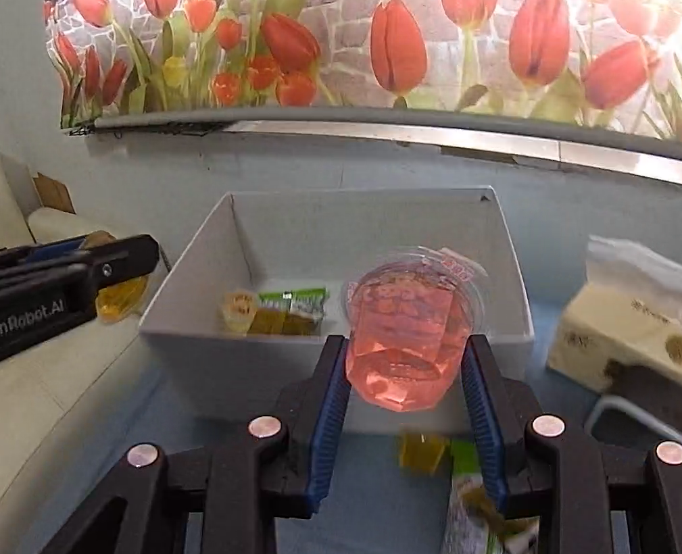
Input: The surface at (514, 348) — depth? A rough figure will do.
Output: 241 mm.
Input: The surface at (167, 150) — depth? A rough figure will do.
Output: 673 mm.
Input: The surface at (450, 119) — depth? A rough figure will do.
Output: 386 mm.
